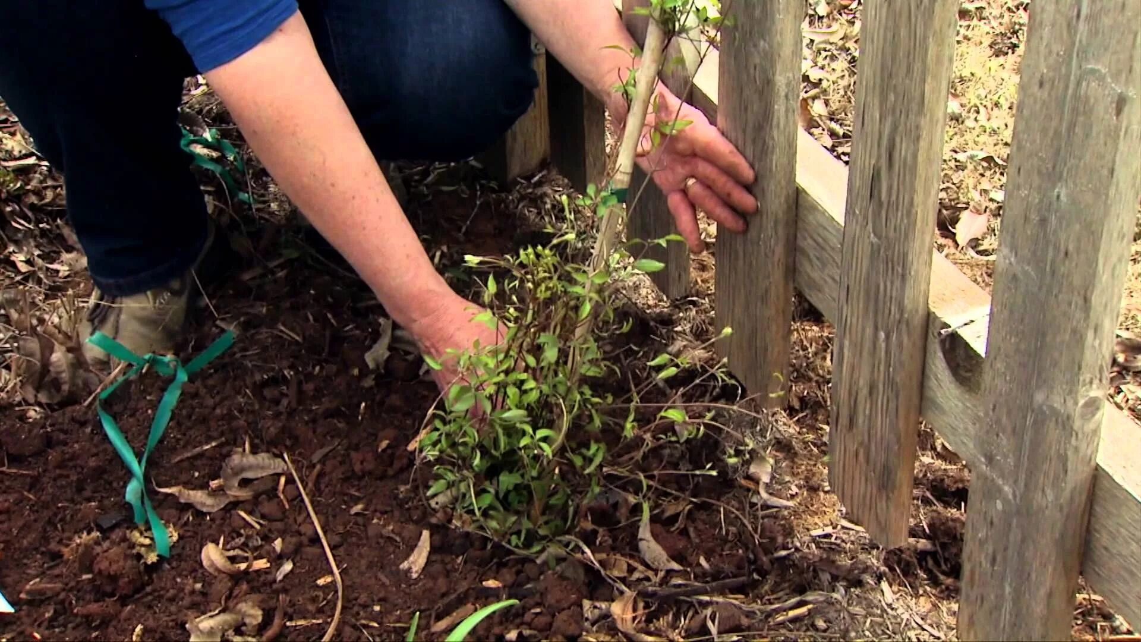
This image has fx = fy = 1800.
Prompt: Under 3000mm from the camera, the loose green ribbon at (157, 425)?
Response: Yes

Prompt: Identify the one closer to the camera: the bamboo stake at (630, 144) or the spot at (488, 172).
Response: The closer one is the bamboo stake at (630, 144).

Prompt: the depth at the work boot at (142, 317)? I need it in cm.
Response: I'd say 166.0cm.

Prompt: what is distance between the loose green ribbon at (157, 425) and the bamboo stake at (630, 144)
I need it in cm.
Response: About 50.0cm, straight-line.

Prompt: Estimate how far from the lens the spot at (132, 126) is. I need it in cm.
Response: Estimated at 159.5cm.

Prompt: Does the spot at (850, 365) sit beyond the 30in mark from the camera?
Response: Yes

